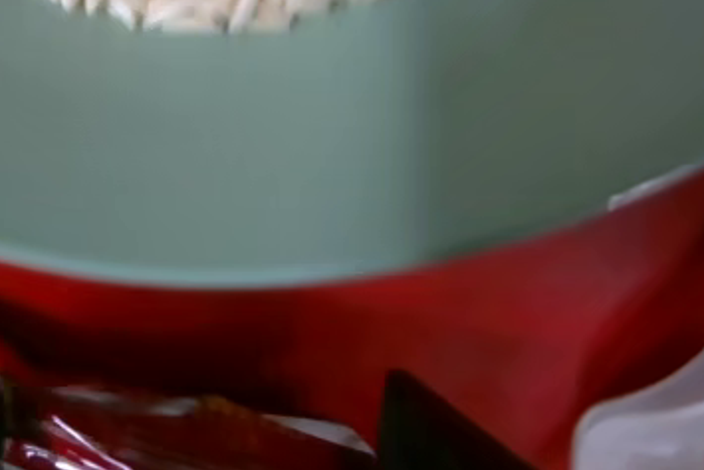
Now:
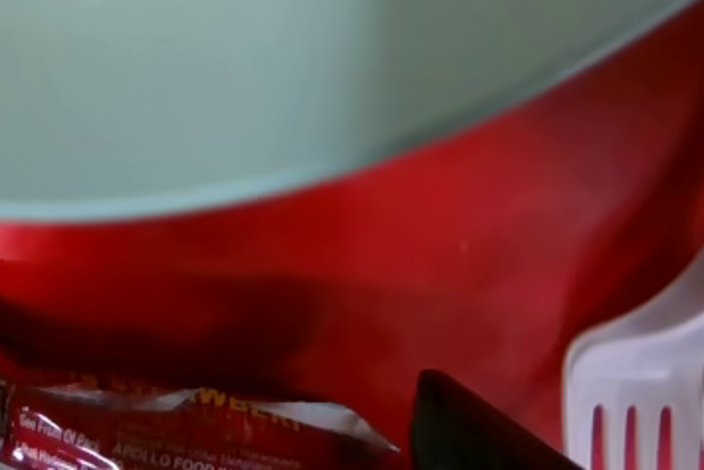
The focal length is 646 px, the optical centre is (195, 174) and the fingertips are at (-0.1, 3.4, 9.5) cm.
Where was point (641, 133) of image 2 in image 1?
[664, 226]
